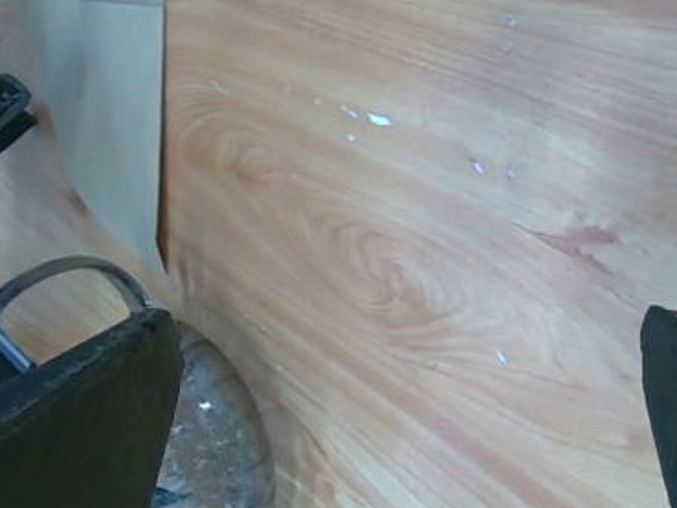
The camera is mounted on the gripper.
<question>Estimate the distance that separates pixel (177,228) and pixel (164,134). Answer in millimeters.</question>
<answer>approximately 38 millimeters</answer>
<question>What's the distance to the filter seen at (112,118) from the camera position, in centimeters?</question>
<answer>approximately 34.5 centimeters</answer>
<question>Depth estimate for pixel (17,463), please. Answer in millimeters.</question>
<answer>approximately 94 millimeters</answer>
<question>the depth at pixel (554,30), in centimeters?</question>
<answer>approximately 18.9 centimeters</answer>
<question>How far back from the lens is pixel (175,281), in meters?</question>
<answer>approximately 0.336 meters</answer>
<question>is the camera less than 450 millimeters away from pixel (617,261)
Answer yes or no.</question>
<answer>yes</answer>
